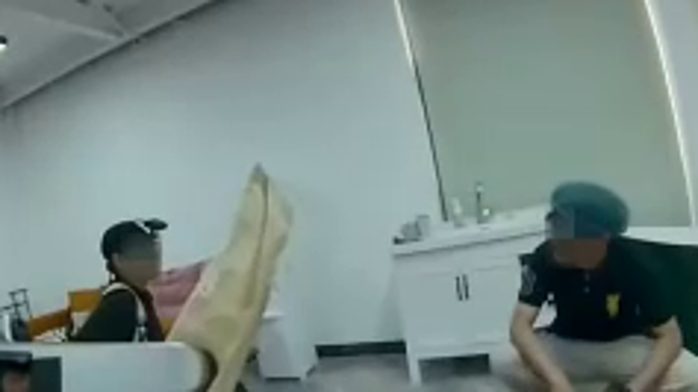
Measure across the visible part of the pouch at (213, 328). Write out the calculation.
Real span: about 3.7 cm
Opposite edges: (180, 315), (254, 345)
Span in pixels = sqrt((254 - 180)^2 + (345 - 315)^2) = 80 px
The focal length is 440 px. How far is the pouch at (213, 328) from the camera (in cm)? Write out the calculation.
Depth = focal length * real span / span in pixels = 440 * 3.7 / 80 = 20.4 cm
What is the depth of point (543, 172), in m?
2.645
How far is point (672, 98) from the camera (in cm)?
227.2
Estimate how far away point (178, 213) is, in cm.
353.2
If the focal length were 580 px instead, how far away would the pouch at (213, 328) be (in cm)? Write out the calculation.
Depth = focal length * real span / span in pixels = 580 * 3.7 / 80 = 26.8 cm
